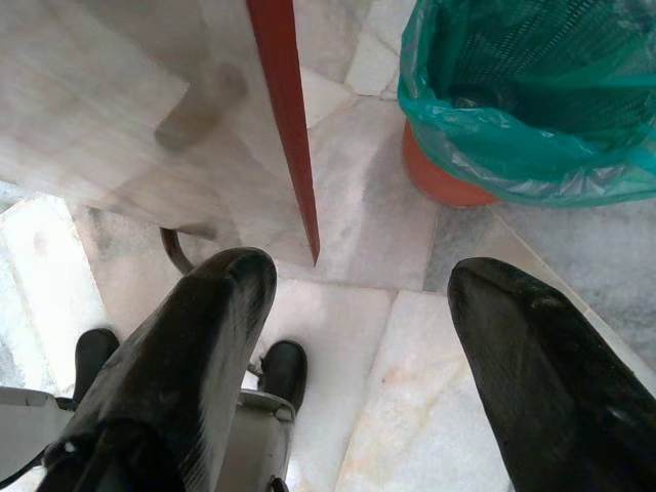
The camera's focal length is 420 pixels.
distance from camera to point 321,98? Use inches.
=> 26.9
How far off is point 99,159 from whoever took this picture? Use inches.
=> 7.6
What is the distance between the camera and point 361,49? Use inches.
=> 27.0
